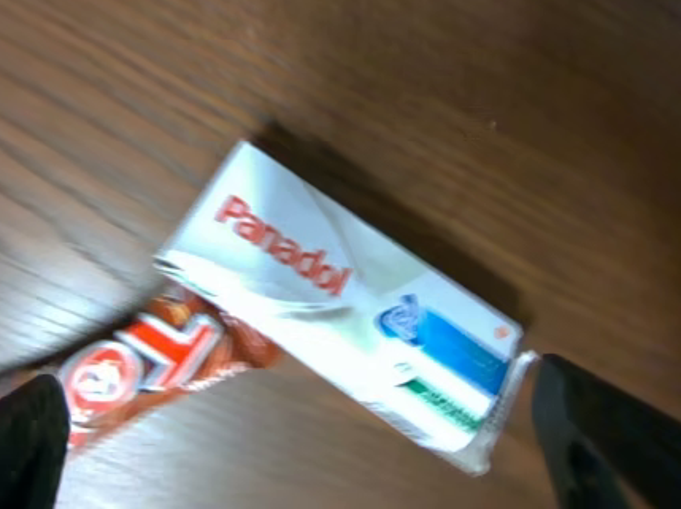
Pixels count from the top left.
[request] Is the box at column 270, row 249 still farther away than 0.04 meters along the line the tool tip is pointing? Answer yes or no.
[reply] yes
[request] What is the lateral distance, with direction, from the gripper tips to the box at column 270, row 249?
[reply] 0.005 meters to the left.
